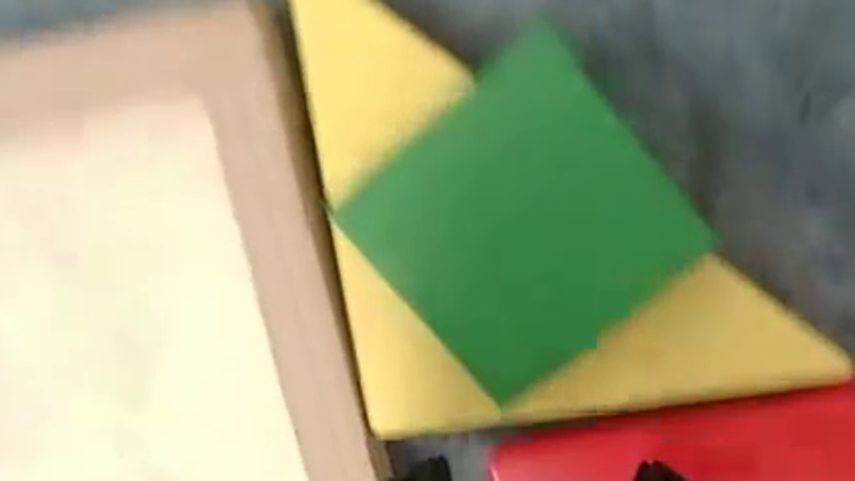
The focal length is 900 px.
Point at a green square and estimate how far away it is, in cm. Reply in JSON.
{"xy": [525, 223], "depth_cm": 11.5}
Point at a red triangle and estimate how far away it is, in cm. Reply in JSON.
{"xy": [795, 463], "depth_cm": 13.0}
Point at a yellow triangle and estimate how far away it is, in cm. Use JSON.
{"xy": [711, 337], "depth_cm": 12.6}
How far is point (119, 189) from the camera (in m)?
0.132
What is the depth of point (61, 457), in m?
0.144
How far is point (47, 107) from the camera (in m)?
0.128
